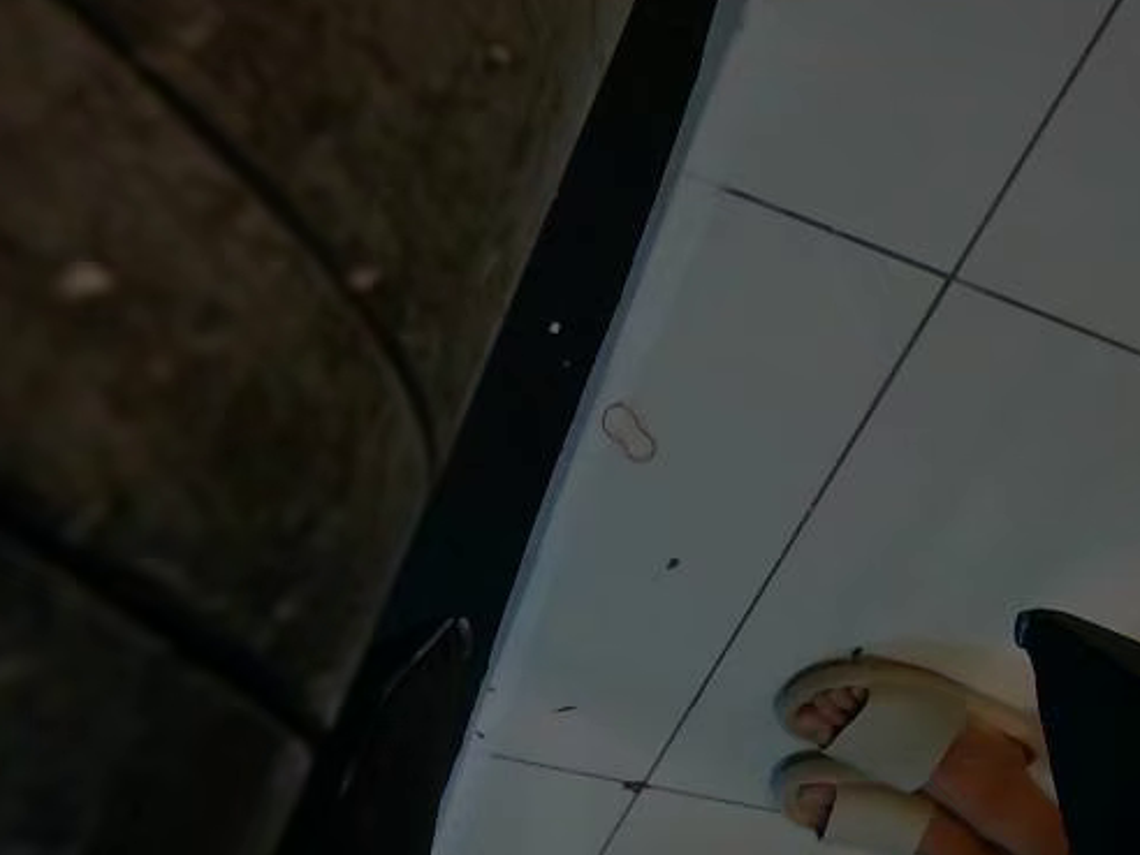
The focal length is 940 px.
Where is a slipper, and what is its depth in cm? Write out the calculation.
Position in the image: (914, 712)
Endpoints: (887, 781), (931, 672)
Apparent size = √((931 - 887)² + (781 - 672)²) = 118 px
Actual size ≈ 10.5 cm
Distance = focal length · actual size / apparent size = 940 · 10.5 / 118 = 83.6 cm
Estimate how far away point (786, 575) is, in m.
0.715
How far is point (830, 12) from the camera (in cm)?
49.6
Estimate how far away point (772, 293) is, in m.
0.579
